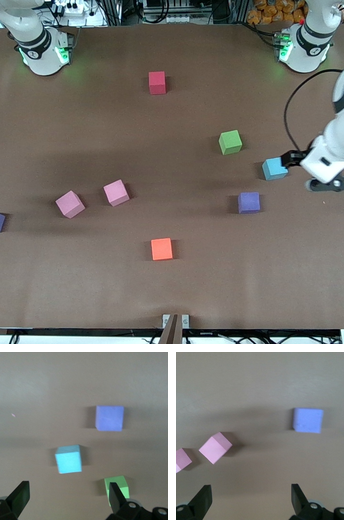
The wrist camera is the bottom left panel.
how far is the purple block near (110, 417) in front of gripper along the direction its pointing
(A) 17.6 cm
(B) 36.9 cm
A
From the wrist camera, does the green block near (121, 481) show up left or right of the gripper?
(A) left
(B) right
B
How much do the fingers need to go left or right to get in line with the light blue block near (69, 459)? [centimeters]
Left 1.4 cm.
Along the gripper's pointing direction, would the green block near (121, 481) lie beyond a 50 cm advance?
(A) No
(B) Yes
A
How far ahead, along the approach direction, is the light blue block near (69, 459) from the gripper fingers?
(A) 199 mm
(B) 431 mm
A
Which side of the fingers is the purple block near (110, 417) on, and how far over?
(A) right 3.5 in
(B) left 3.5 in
A
